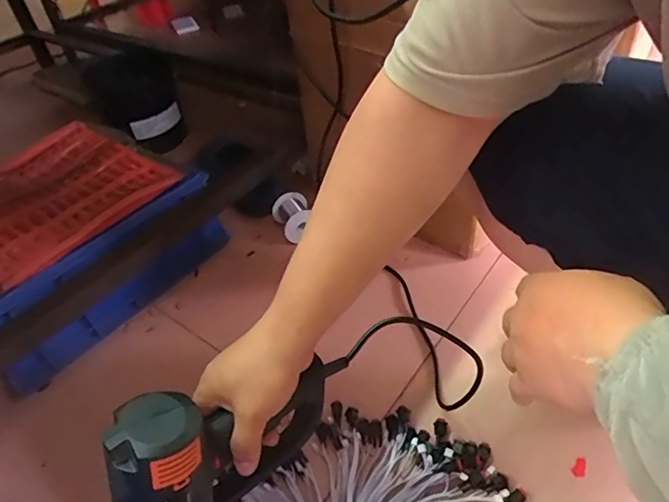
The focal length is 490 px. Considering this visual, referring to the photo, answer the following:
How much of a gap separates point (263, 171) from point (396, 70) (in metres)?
0.51

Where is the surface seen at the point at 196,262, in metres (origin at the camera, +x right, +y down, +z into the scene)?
(-0.233, 0.020, 0.821)

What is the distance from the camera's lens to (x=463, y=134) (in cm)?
36.2

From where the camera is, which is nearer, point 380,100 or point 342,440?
point 380,100

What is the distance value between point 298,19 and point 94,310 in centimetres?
51.1

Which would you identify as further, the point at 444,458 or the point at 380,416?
the point at 380,416

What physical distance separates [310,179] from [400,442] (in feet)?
2.02

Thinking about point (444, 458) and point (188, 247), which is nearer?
point (444, 458)

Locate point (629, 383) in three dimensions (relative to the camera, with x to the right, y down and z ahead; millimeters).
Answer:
(129, 58, 212)

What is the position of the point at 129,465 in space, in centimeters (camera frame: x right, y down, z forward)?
(-14.3, 15.0, 34.0)

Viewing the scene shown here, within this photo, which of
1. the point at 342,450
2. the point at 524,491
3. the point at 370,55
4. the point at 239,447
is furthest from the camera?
the point at 370,55

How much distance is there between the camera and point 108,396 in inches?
26.97

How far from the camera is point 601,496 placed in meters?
0.50

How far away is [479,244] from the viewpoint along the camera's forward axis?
0.79 m

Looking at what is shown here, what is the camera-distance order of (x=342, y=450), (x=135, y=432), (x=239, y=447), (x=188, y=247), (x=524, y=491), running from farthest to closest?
(x=188, y=247) > (x=342, y=450) > (x=524, y=491) > (x=239, y=447) > (x=135, y=432)

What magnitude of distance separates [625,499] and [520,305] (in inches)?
12.96

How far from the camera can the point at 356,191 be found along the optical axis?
0.36 meters

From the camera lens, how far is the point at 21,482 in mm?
579

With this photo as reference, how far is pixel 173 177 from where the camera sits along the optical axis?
2.470ft

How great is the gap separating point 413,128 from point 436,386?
1.301 ft

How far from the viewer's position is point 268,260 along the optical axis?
2.785 ft

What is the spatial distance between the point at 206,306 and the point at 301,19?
1.517 feet

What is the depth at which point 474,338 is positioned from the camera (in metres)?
0.68
